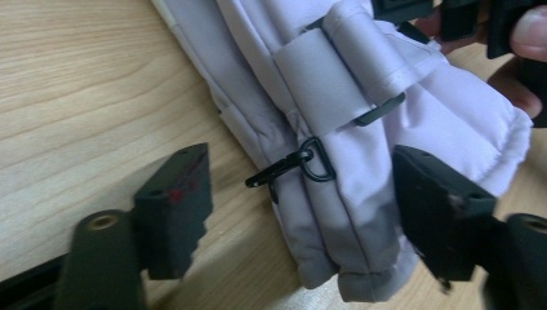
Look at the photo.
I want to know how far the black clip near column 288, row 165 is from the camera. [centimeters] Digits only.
8.9

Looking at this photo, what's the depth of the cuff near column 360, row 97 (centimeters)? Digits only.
8.7

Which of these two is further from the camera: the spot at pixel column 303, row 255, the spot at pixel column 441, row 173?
spot at pixel column 303, row 255

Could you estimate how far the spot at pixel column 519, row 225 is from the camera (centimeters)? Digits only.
6.1

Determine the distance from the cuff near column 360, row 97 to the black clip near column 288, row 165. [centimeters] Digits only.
3.1

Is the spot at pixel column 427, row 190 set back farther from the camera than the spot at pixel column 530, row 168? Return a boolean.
False

